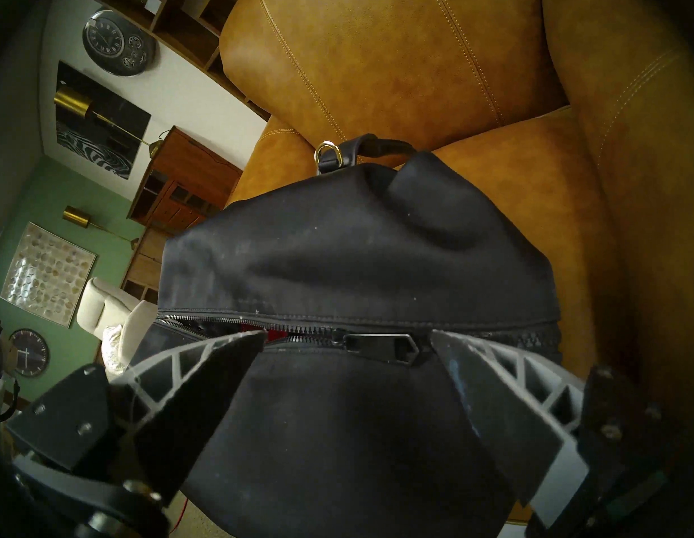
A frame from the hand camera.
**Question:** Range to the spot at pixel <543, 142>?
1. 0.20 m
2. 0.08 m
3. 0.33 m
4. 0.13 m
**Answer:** 3

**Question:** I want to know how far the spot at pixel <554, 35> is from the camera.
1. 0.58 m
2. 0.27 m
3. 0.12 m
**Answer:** 2

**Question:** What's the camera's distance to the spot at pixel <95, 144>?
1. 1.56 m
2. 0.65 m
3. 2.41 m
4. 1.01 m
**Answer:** 3

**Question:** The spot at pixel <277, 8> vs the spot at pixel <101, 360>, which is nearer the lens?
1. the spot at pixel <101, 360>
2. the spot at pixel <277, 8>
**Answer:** 2

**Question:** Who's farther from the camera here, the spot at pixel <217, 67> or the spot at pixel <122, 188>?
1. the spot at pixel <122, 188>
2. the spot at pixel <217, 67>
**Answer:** 1

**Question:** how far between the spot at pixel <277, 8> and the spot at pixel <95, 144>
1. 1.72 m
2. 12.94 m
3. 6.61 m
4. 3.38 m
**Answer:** 4

